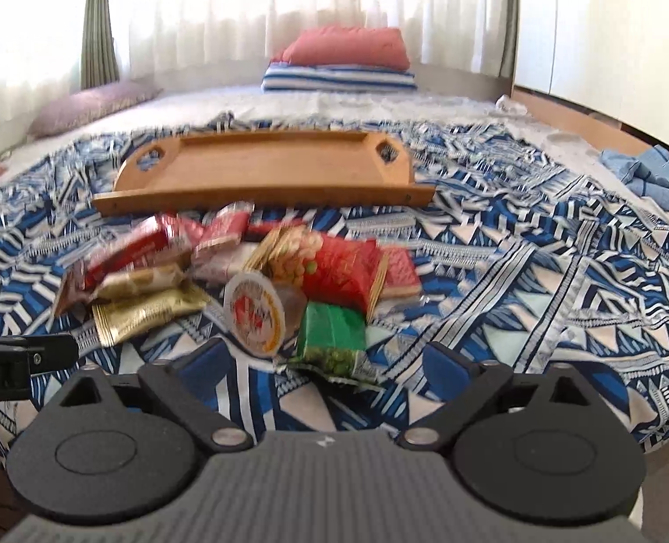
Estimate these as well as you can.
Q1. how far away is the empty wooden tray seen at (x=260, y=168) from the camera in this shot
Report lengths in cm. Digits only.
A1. 40.0

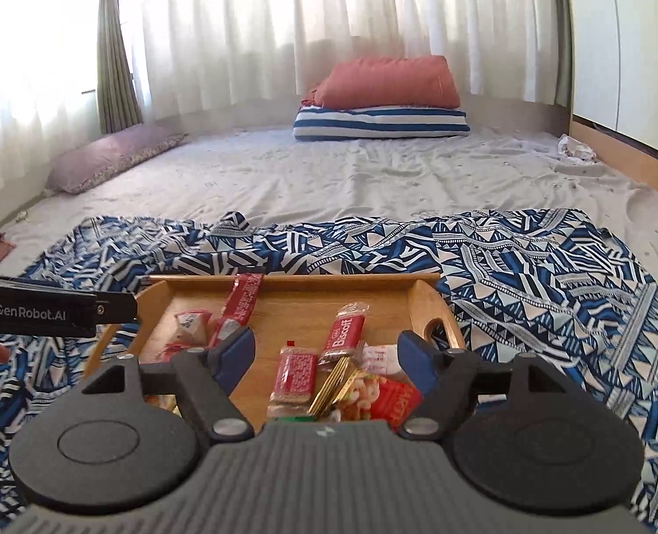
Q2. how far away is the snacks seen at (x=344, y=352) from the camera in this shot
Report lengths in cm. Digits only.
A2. 28.4

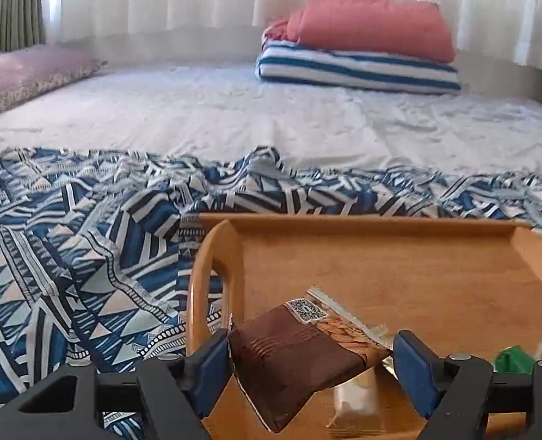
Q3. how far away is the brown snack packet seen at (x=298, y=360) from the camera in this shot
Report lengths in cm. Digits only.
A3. 13.6

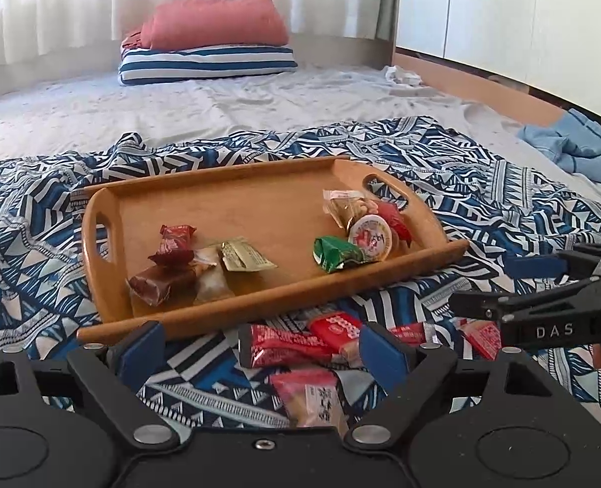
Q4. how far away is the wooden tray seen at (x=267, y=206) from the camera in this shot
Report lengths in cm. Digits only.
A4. 43.1

